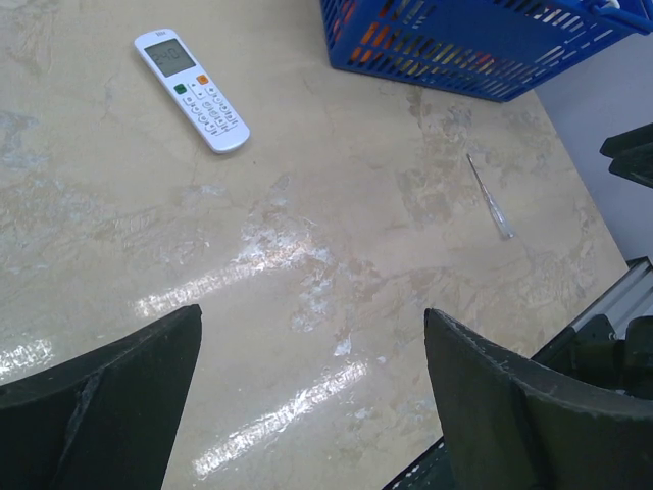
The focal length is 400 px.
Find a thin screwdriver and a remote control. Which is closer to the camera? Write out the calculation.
Thin screwdriver: at (506, 230), depth ~ 57.3 cm
Remote control: at (164, 51), depth ~ 39.9 cm
Comparison: 39.9 < 57.3
Closer: remote control
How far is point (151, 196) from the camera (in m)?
0.374
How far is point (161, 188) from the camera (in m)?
0.380
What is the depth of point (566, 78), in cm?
68.1
